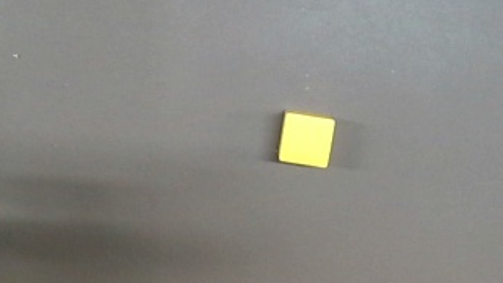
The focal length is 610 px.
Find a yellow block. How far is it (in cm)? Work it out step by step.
Pixel: (307, 133)
Edge pixels: (303, 165), (310, 114)
Span in the image = √((310 - 303)² + (165 - 114)²) = 51 px
Real span ≈ 5.2 cm
Distance from the camera = focal length · real span / span in the image = 610 · 5.2 / 51 = 62.2 cm
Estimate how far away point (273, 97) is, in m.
0.65
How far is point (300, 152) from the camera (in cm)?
61.7
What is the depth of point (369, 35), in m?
0.64
